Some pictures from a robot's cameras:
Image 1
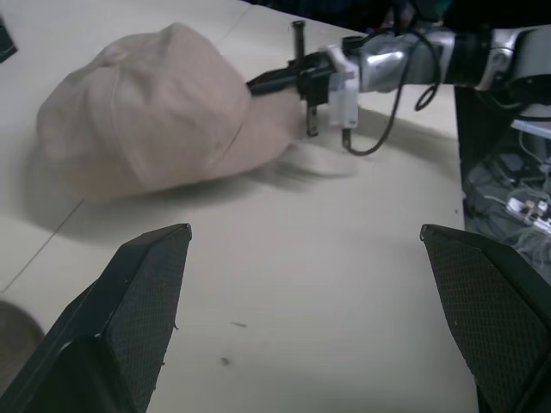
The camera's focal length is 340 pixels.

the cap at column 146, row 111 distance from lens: 11.9 inches.
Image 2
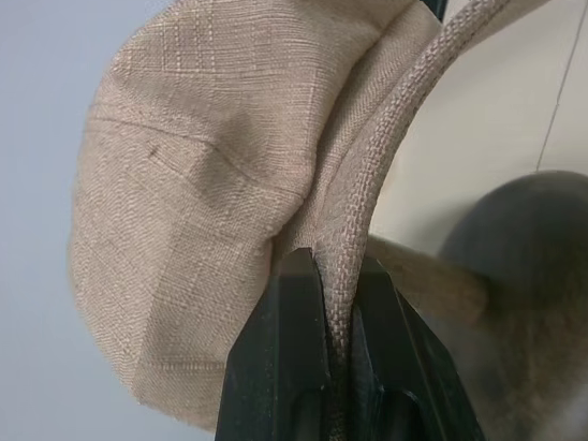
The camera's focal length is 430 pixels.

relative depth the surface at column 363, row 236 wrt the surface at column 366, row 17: -2.2 inches.
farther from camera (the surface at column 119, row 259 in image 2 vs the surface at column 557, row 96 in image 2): The surface at column 557, row 96 in image 2.
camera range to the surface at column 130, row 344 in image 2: 4.5 inches.
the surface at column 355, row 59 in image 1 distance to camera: 14.4 inches.
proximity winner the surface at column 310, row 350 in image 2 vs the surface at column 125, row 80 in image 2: The surface at column 310, row 350 in image 2.
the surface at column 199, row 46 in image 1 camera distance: 13.5 inches.
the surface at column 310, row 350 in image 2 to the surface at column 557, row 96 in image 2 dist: 10.8 inches.
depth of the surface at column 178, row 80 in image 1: 12.4 inches.
